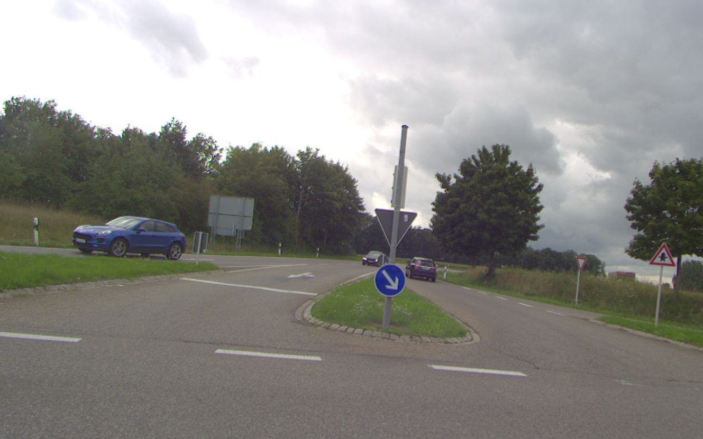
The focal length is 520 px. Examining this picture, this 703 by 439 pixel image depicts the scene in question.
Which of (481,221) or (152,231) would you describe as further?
(481,221)

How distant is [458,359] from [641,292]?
2700cm

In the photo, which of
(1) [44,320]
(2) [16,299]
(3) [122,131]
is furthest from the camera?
(3) [122,131]

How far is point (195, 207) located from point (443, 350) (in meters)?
37.2

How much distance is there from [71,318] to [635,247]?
30433 millimetres

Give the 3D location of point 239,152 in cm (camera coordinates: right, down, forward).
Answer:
(-1026, -588, 5014)

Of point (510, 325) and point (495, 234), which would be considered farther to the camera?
point (495, 234)

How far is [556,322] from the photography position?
52.3 feet

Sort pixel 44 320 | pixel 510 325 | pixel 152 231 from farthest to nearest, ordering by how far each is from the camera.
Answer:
pixel 152 231 > pixel 510 325 > pixel 44 320

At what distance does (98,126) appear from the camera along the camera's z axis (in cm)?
5236

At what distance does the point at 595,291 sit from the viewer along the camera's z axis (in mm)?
30961

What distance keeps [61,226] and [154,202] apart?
796 cm

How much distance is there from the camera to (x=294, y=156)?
6143 cm

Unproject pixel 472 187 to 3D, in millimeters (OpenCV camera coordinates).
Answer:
(9382, -2406, 40085)

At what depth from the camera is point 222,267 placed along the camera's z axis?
22.9 metres

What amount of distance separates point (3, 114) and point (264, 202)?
74.8ft

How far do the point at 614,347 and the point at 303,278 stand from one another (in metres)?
13.6

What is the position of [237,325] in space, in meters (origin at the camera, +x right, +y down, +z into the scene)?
(-1.89, 1.73, 8.87)

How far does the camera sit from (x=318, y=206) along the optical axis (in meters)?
62.6

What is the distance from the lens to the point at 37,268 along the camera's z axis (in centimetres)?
1228

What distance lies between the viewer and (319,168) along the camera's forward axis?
60.9 m

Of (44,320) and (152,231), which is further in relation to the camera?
(152,231)

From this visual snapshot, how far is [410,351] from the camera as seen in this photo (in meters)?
8.01
